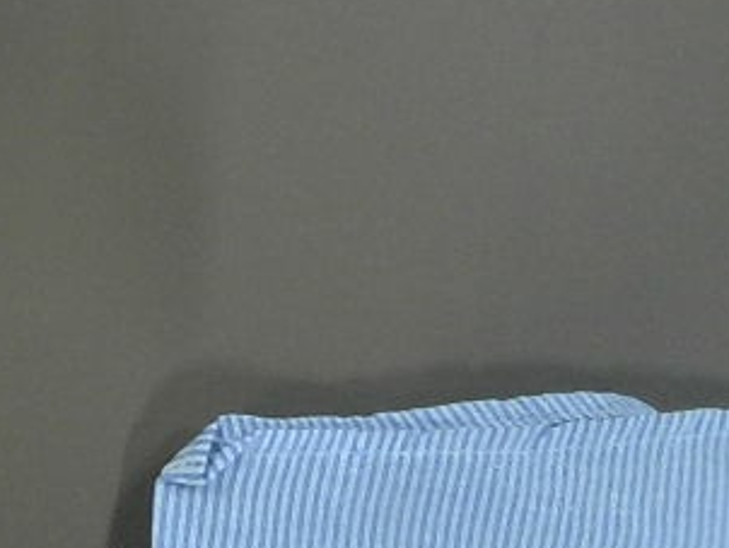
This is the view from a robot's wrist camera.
How much distance separates the camera from the surface at <476, 457>? Roughly is fine.

Its depth is about 0.25 m.

How much distance separates the camera from the surface at <133, 411>? Roughly is fine.

Its depth is about 0.24 m.

How much distance separates the camera from the surface at <273, 170>? Roughly is fine.

Its depth is about 0.25 m.

